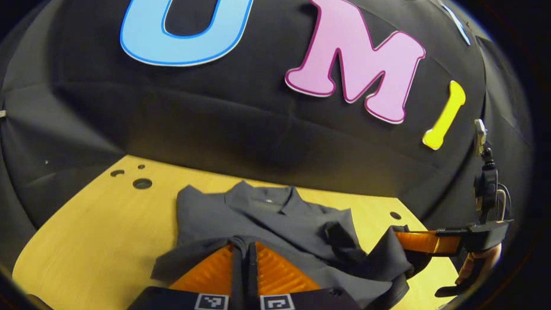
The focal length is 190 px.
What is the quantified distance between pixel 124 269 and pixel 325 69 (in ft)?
1.858

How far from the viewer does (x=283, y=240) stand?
33.2 centimetres

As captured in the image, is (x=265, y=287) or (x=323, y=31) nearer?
(x=265, y=287)

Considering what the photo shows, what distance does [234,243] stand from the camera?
12.8 centimetres

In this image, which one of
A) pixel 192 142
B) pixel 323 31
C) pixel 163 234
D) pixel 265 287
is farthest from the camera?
pixel 192 142

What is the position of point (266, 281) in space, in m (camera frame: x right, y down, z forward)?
(-0.002, 0.077, 0.082)

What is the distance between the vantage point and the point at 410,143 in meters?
0.499

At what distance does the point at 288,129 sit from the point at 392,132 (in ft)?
1.010

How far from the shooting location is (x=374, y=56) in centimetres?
35.0

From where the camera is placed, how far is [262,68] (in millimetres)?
360

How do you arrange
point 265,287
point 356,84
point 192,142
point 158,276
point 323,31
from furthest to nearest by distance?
point 192,142, point 356,84, point 323,31, point 158,276, point 265,287

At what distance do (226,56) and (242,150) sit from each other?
266 millimetres

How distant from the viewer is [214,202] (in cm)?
36.4

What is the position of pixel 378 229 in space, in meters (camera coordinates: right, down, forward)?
(0.307, 0.235, 0.456)

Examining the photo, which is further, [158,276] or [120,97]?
[120,97]

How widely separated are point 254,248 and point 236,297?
5.8cm

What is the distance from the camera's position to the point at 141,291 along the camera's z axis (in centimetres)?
15.0

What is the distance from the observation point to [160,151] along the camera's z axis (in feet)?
1.553

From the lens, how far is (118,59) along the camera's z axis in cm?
28.2

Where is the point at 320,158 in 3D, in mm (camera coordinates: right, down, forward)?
(123, 10, 513)

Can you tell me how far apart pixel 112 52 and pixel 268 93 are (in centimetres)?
41.2

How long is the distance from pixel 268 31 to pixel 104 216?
542 millimetres

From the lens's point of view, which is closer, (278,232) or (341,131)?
(278,232)
